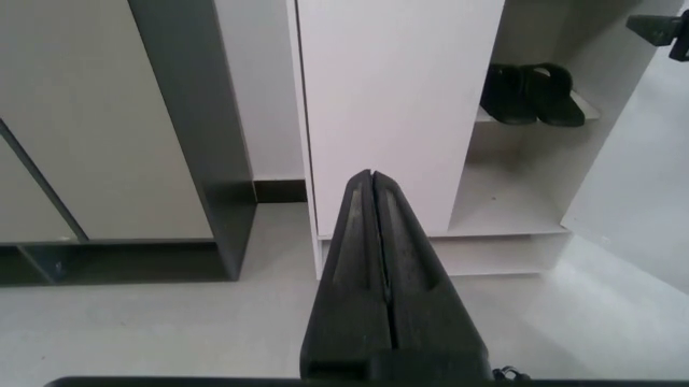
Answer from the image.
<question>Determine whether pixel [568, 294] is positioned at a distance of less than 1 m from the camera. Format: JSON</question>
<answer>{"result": true}</answer>
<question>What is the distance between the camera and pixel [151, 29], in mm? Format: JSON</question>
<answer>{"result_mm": 409}</answer>
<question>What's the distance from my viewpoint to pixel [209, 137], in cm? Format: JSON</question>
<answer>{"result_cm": 57.4}</answer>
